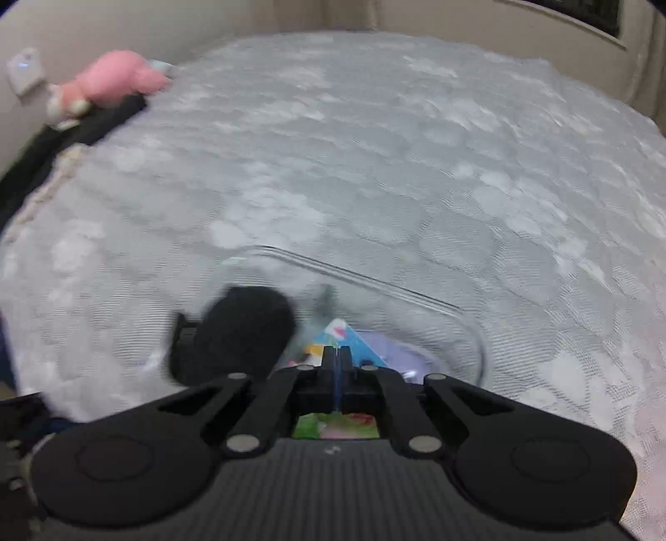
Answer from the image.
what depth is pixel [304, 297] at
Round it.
Around 10 inches.
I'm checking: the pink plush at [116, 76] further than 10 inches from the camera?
Yes.
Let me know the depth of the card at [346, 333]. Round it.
6 inches, roughly.
